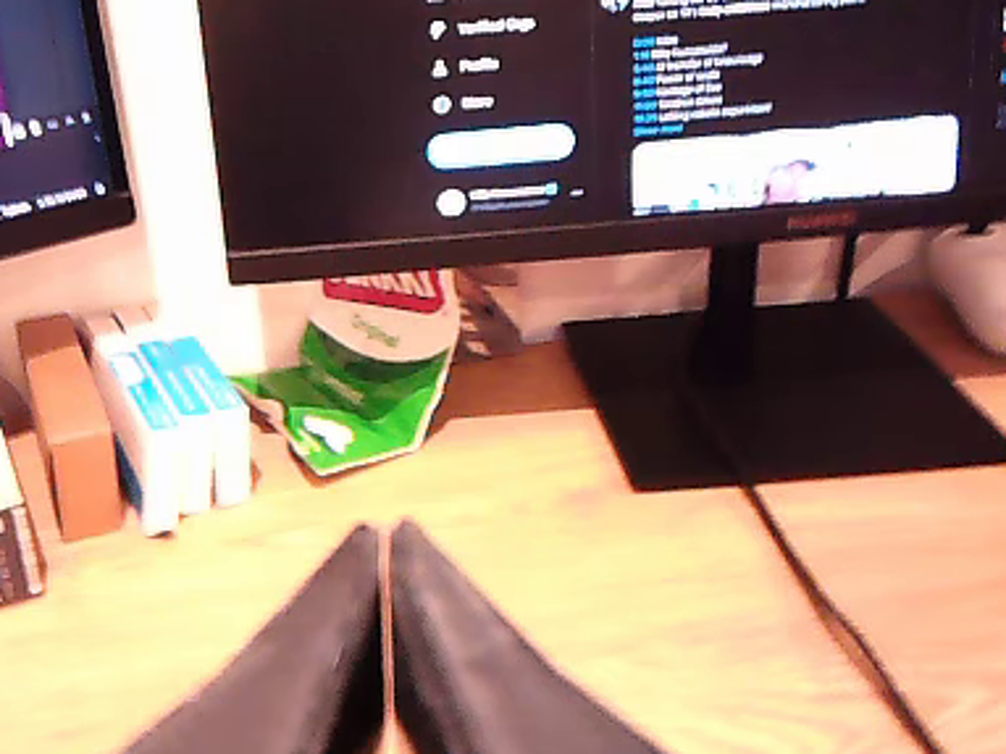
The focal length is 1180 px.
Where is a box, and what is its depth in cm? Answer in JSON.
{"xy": [72, 426], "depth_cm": 55.9}
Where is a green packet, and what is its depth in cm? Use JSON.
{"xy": [358, 403], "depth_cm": 64.9}
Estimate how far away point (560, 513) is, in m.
0.56
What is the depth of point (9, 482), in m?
0.53
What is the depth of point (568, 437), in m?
0.62
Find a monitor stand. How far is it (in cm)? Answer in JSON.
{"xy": [818, 390], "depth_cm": 63.7}
